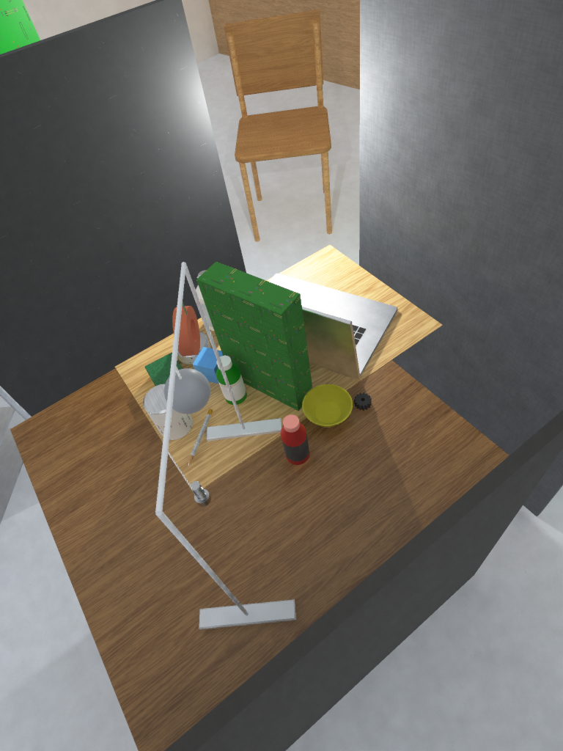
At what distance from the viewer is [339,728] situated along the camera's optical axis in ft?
3.949

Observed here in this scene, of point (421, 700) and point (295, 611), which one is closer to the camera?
point (295, 611)

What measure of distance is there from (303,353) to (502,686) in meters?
1.032

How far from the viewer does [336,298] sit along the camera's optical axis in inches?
47.12

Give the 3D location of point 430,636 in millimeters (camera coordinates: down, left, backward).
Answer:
(719, -410, -1300)

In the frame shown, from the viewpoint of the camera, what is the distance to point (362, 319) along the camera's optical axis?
114.3 cm

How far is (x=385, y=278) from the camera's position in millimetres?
1438

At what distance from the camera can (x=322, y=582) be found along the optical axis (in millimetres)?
802

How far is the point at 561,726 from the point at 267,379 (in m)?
1.116

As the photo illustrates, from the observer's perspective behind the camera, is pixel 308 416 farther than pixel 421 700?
No

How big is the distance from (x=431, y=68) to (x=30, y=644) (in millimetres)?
1823

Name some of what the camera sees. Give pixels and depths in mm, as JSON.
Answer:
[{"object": "pencil", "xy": [200, 435], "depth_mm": 1003}, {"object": "gear", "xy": [362, 401], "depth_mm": 996}]

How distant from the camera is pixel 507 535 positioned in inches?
56.57

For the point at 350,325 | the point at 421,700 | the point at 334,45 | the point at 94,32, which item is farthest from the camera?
the point at 334,45

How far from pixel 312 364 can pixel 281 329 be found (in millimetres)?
282

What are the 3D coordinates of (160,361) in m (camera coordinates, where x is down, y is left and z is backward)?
(-0.033, 0.282, -1.106)

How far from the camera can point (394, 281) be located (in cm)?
140.9

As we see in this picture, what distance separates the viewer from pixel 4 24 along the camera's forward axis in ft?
4.992
